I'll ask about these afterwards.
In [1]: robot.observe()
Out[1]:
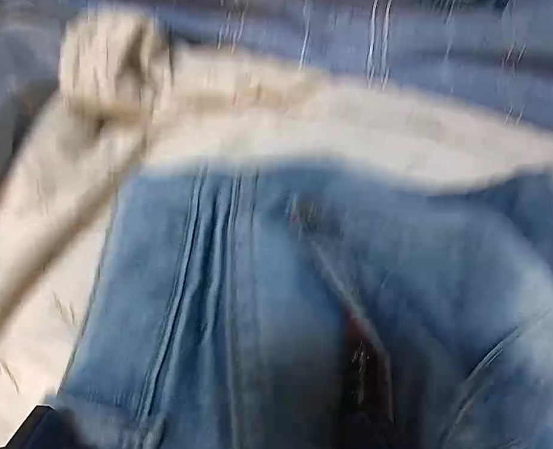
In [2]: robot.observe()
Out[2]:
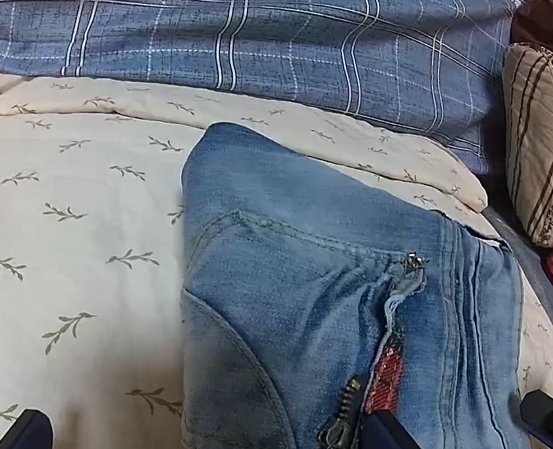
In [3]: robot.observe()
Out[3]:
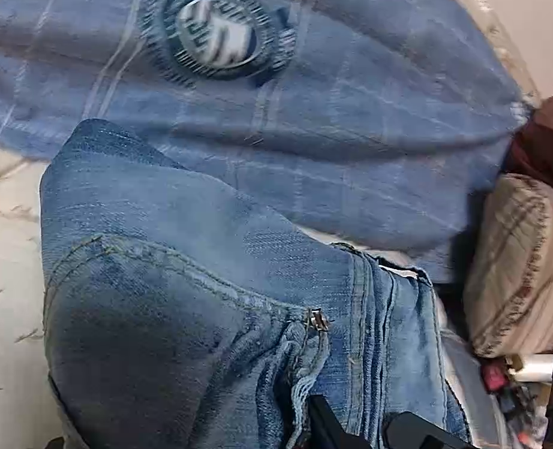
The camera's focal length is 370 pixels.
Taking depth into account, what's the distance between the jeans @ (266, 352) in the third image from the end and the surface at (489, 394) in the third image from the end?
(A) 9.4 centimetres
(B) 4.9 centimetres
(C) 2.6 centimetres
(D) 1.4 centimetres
A
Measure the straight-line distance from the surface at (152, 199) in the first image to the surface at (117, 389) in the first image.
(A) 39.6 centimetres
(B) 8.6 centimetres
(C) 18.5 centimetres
B
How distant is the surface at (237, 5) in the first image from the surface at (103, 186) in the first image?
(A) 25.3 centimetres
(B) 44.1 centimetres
A
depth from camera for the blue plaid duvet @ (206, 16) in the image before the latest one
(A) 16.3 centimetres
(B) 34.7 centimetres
B
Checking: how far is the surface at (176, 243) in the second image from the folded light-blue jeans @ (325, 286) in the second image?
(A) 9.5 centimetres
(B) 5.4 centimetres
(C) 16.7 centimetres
A
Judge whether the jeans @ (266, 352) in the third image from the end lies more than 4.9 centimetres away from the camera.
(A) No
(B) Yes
B
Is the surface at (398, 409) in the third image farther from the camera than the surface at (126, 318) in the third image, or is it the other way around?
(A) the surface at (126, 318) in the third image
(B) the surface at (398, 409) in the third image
B
